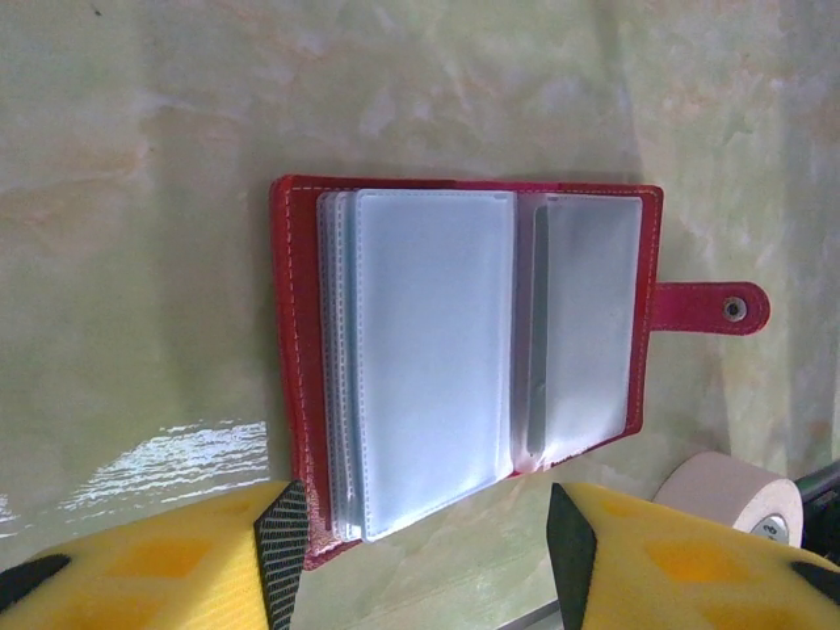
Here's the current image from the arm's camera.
Relative to the jaws, the side-to-side position of the open card holder at [460, 355] is 0.9 centimetres right.
Only counting the approach direction, the open card holder at [460, 355] is forward of the fingertip plane by 5.7 centimetres.
